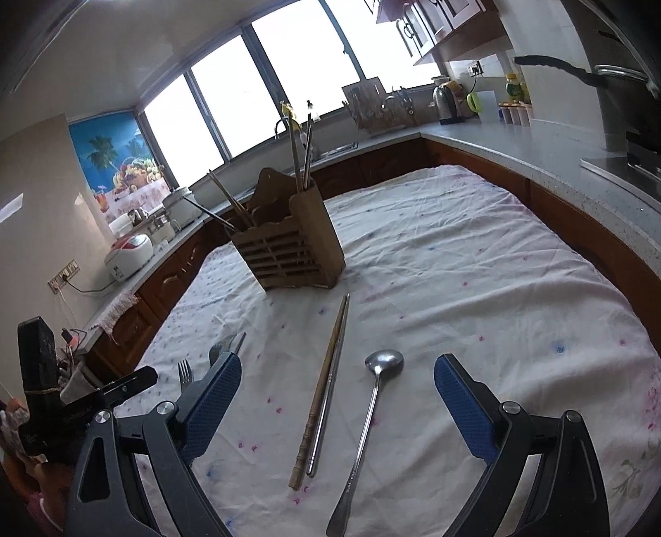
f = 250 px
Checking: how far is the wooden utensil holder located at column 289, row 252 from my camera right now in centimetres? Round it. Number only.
35

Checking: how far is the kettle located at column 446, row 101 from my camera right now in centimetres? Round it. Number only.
101

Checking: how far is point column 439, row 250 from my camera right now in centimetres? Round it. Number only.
33

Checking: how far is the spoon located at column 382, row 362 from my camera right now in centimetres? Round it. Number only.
23

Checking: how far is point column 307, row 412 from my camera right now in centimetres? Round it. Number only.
22

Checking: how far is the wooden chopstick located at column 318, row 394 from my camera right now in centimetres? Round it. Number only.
22

